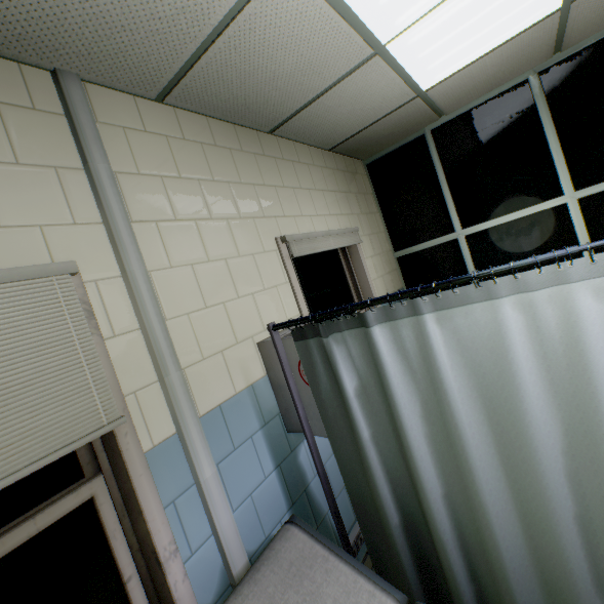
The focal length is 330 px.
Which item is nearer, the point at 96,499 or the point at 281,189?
the point at 96,499

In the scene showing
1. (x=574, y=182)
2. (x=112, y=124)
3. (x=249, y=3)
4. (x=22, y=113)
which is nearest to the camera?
(x=22, y=113)

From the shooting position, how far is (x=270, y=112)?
2.30m

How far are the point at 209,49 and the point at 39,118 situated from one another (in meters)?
0.83

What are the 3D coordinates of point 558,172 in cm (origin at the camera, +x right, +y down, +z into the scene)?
(246, -125, 319)

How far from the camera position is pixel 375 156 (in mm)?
4071

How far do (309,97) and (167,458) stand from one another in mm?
2386

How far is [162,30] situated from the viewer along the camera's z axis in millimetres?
1377

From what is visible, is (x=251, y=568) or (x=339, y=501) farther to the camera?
(x=339, y=501)

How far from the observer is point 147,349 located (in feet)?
4.83

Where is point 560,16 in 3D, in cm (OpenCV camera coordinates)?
(189, -209, 240)

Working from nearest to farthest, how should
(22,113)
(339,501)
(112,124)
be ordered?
(22,113), (112,124), (339,501)

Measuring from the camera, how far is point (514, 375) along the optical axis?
117 cm

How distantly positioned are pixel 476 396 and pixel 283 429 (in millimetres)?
1165

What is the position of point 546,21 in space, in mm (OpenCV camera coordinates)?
(1756, -2028, 2366)

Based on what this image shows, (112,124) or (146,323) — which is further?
(112,124)

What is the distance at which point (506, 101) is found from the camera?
330 centimetres

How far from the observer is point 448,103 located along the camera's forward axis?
3247 mm

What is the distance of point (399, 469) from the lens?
1.54m

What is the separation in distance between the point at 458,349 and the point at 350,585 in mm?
1062

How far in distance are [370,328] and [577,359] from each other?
67 centimetres

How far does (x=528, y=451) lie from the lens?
3.93 feet

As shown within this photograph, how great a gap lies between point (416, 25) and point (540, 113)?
6.66ft
